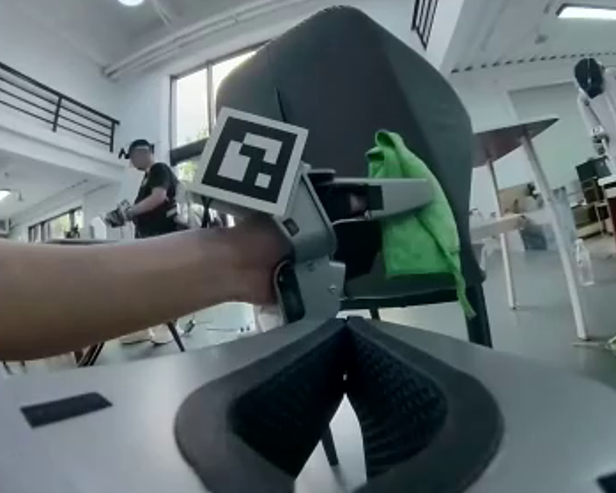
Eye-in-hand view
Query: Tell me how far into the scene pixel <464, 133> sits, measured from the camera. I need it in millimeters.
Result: Depth: 284 millimetres.
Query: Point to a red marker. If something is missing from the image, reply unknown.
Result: unknown
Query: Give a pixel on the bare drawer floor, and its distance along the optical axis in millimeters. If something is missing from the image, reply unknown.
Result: unknown
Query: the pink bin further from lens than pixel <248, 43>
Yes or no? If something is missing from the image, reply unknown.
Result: unknown
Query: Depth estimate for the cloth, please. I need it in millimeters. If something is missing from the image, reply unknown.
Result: The depth is 217 millimetres.
